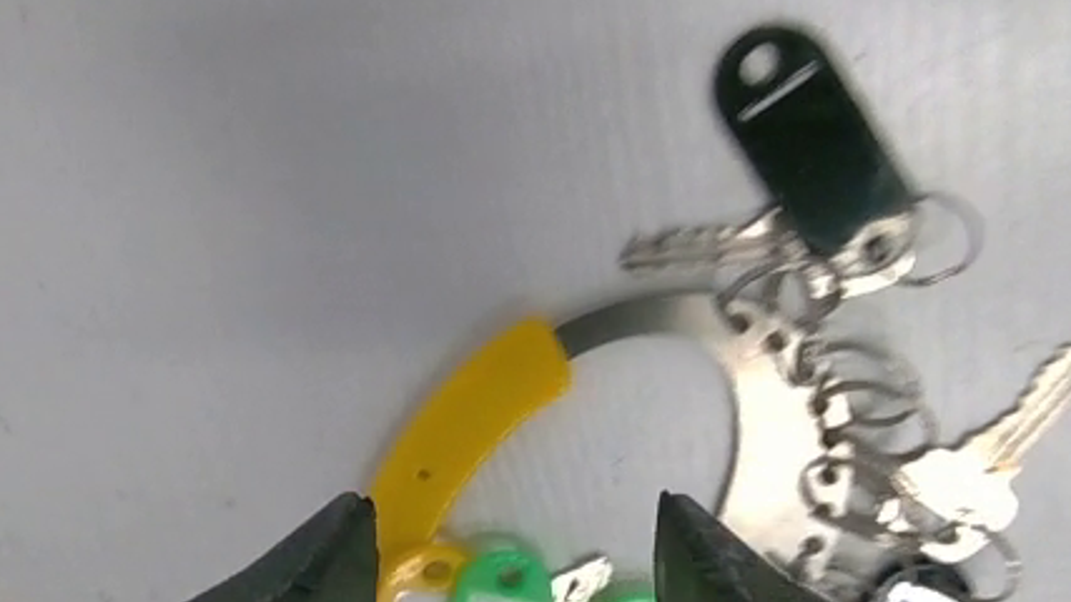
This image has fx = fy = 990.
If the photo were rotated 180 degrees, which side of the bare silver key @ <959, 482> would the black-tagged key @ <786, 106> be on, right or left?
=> right
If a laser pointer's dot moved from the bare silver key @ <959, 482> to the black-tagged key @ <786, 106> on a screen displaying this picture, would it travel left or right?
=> left
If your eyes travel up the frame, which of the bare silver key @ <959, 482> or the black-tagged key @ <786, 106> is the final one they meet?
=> the black-tagged key
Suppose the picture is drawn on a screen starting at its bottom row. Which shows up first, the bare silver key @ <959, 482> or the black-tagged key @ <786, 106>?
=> the bare silver key
